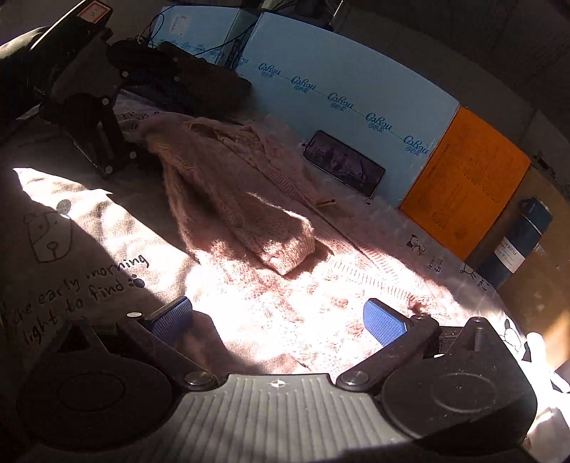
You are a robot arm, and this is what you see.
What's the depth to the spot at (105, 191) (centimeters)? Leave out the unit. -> 18.4
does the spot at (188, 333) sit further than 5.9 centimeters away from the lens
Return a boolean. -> true
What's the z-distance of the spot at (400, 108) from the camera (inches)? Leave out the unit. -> 16.3
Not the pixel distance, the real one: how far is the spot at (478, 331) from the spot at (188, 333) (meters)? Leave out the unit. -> 0.135
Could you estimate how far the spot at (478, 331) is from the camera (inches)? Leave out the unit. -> 2.7
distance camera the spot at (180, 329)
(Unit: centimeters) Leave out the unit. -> 11.5
